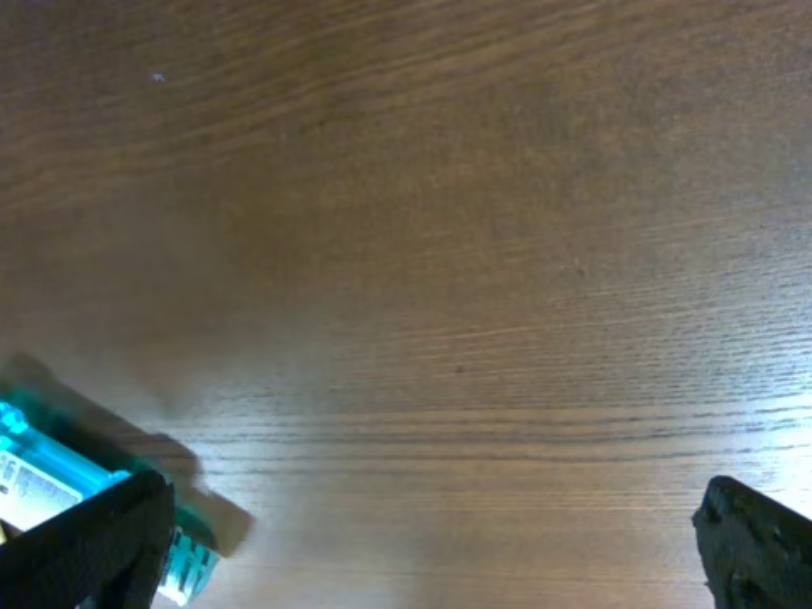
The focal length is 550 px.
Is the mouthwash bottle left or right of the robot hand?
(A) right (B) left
(B) left
